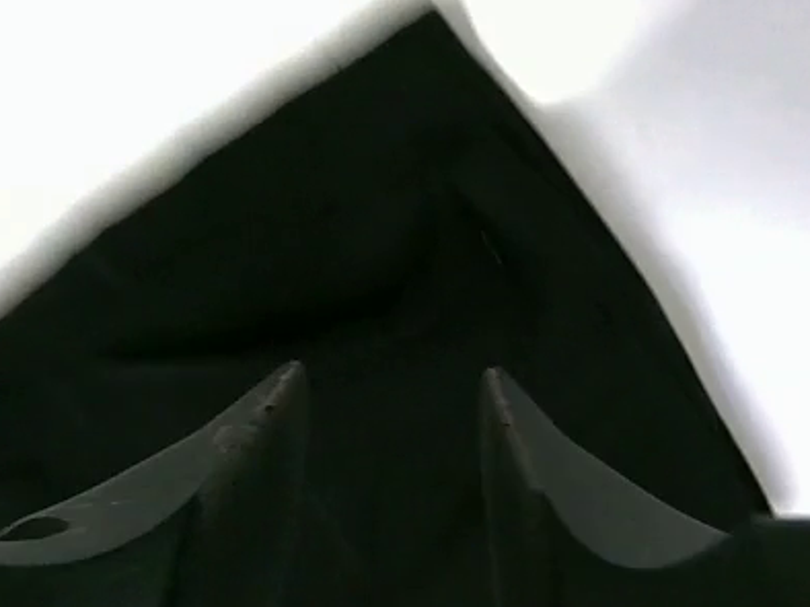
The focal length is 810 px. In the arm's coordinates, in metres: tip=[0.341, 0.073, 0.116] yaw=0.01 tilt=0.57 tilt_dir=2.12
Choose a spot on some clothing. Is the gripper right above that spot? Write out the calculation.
Clothing: pixel (344, 227)
Going straight down, the gripper lands at: (510, 222)
Offset right in the image ≈ -0.053 m
Offset up in the image ≈ -0.006 m
Image right, in the arm's axes = (cos(yaw), sin(yaw)) = (cos(0.01), sin(0.01)) = (1.000, 0.010)
Image up, in the arm's axes = (-sin(yaw), cos(yaw)) = (-0.010, 1.000)
Move = offset right · image right + offset up · image up = -0.053 · (1.000, 0.010) + (-0.006) · (-0.010, 1.000) = (-0.053, -0.007) m
New position = tip + move = (0.341, 0.073) + (-0.053, -0.007) = (0.288, 0.066) m
Distance to move = √((-0.053)² + (-0.007)²) = 0.053 m
Lined up (within 0.02 m)? 0.053 ≥ 0.02, so no
